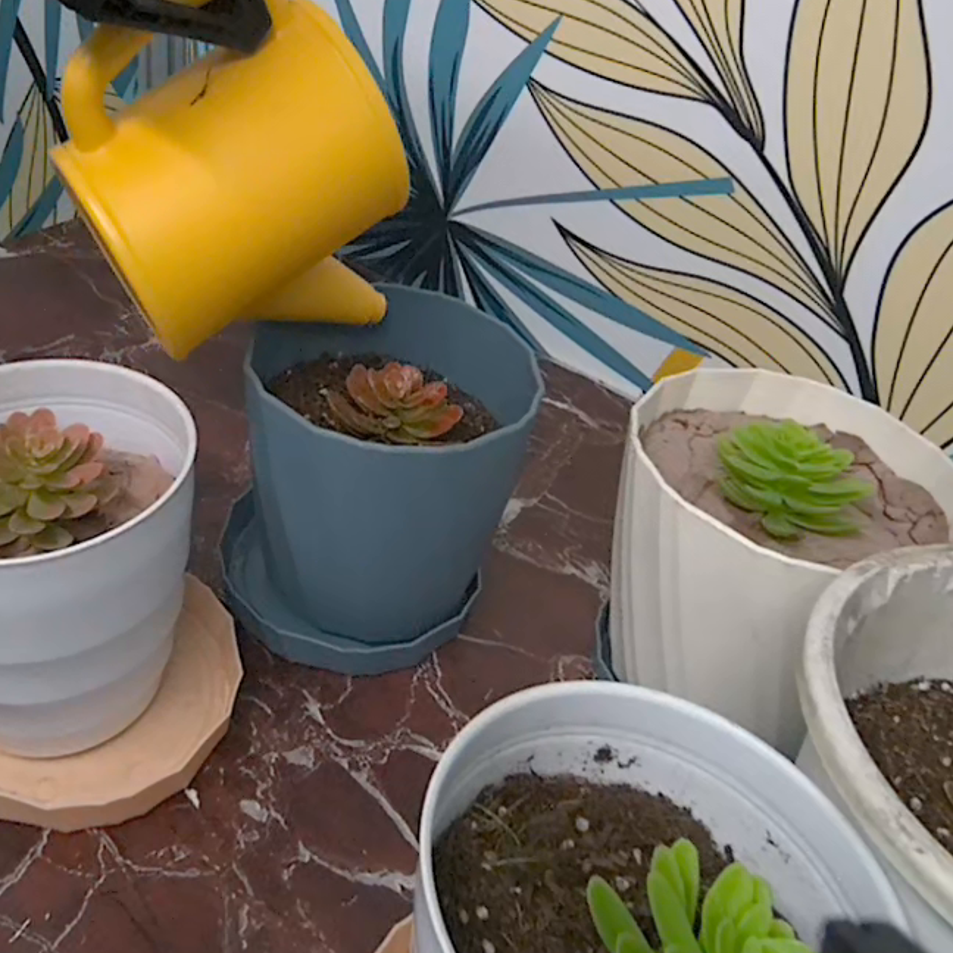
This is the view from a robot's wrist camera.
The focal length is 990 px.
the faceted blue-grey pot width across: 11.7 centimetres.
camera proximity the smooth yellow plastic watering can vs the reddish rosette succulent: The smooth yellow plastic watering can.
physical length of the faceted blue-grey pot: 16.9 centimetres.
